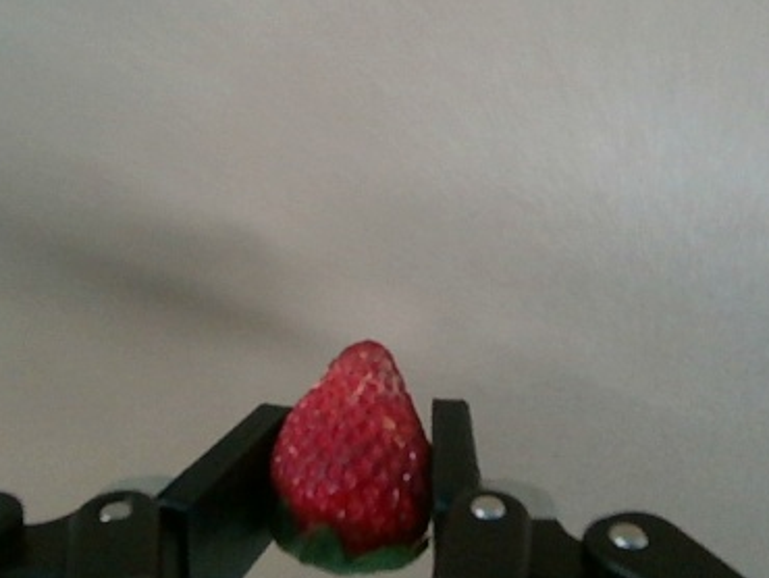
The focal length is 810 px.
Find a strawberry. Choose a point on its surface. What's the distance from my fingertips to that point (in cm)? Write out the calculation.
Where the fingertips would meet: at (355, 475), depth ≈ 16.4 cm
Strawberry: at (350, 464), depth ≈ 12.4 cm
Ahead = object depth - fingertip depth = 12.4 - 16.4 = -4.0 cm
Right of the fingertips ≈ 0.2 cm
Down from the fingertips ≈ -1.7 cm
Straight-line distance = √(ahead² + right² + down²) = √((-4.0)² + 0.2² + (-1.7)²) = 4.4 cm
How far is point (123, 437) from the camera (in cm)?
23.1
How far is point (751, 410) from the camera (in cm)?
25.1
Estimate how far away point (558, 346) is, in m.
0.24
